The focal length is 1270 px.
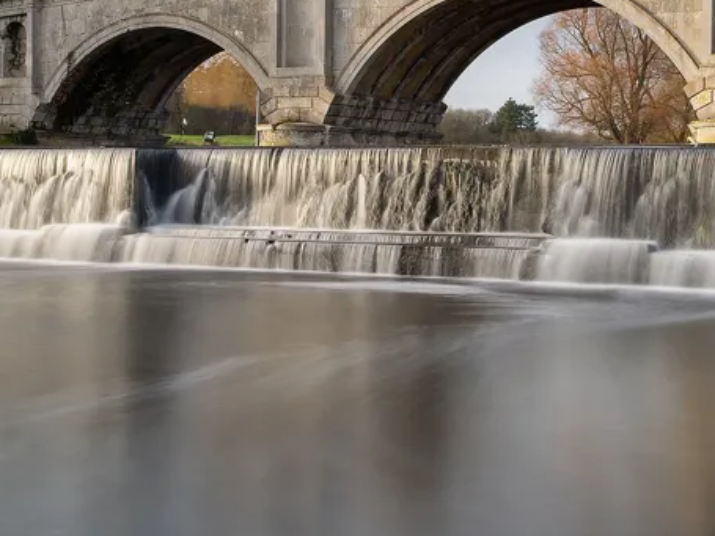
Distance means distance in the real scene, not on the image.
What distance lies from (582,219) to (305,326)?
5.08 meters

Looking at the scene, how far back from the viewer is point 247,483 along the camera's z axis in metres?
5.39

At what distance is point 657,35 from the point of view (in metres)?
21.6

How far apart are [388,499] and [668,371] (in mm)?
3286

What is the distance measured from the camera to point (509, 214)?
48.1 ft

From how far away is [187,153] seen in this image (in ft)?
57.8

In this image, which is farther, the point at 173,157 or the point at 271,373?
the point at 173,157

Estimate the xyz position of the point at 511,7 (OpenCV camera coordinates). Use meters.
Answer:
(3.23, -5.46, 26.06)

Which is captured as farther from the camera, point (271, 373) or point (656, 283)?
point (656, 283)

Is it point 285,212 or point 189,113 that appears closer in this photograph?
point 285,212

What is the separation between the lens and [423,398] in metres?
7.22

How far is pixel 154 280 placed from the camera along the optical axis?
46.0 feet

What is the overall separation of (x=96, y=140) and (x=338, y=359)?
25.7 metres

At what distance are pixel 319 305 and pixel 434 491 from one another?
6283 millimetres

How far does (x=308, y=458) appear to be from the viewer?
230 inches

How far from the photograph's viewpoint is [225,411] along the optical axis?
6996 mm

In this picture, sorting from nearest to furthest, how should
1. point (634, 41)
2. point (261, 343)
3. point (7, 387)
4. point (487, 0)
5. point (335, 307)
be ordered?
point (7, 387), point (261, 343), point (335, 307), point (487, 0), point (634, 41)

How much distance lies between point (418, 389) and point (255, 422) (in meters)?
1.19

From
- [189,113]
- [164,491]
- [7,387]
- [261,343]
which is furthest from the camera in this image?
[189,113]

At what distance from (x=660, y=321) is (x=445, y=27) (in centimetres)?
1716

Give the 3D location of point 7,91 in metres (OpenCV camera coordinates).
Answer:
(-8.24, -4.22, 30.65)

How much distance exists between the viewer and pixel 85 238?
16.9 metres

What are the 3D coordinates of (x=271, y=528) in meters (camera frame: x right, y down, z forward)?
(-0.30, 0.92, 4.69)
